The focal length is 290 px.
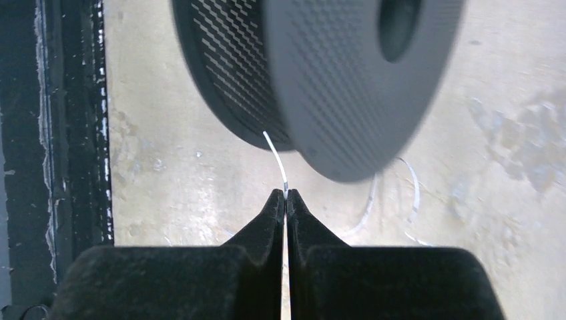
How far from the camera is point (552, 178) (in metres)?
0.276

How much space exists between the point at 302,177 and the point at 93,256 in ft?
0.851

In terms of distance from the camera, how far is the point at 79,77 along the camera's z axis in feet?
0.973

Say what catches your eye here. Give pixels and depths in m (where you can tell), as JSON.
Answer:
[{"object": "black spool", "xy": [347, 80], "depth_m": 0.130}, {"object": "cable", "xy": [279, 163]}, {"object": "table", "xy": [167, 167], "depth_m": 0.299}]

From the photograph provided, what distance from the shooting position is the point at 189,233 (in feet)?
0.990

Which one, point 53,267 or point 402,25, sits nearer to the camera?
point 402,25

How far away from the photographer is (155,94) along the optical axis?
0.296 meters

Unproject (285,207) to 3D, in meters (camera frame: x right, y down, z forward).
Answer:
(-0.001, 0.017, 0.118)

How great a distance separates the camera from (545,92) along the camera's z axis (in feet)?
0.890

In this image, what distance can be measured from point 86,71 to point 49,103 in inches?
2.03

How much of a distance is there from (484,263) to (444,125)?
143 mm

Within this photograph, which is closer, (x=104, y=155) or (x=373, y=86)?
(x=373, y=86)

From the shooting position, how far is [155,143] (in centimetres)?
29.9

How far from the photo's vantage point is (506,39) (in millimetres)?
271

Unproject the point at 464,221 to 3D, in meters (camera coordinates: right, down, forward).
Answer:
(0.174, 0.056, 0.283)

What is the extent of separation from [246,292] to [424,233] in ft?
0.938

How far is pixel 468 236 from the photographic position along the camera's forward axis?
0.284 metres

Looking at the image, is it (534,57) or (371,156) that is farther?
(534,57)
